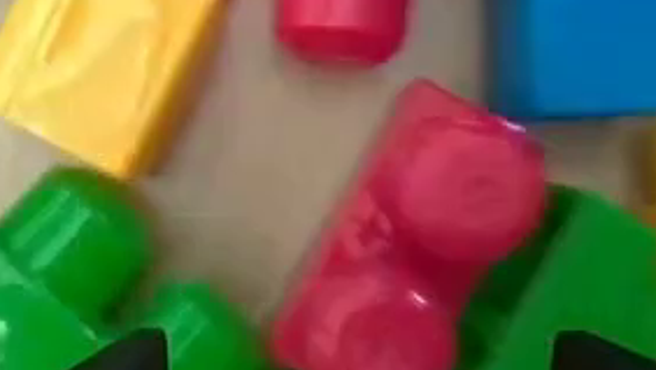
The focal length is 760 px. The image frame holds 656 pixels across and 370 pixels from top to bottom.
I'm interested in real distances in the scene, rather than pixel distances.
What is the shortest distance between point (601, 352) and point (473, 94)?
83 mm

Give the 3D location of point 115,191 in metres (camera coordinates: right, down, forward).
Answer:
(-0.044, 0.002, 0.152)

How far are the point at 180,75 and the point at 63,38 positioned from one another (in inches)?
0.81

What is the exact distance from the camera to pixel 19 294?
0.422 feet

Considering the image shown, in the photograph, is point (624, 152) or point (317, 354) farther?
point (624, 152)

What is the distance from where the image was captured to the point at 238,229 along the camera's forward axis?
0.164 m

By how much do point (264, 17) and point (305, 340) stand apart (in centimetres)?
7.0

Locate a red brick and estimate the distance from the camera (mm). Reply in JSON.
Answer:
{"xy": [401, 273], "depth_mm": 133}

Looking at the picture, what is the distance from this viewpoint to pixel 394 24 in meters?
0.142

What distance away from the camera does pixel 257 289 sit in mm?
165

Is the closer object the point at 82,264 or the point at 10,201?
the point at 82,264

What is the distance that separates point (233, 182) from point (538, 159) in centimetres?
6.4

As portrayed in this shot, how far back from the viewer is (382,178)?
0.137 meters

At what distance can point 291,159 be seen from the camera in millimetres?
165

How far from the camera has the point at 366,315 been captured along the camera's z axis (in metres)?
0.129

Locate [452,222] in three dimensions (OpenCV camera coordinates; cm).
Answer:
(2.1, 0.7, 13.2)

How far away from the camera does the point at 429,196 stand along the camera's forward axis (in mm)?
132
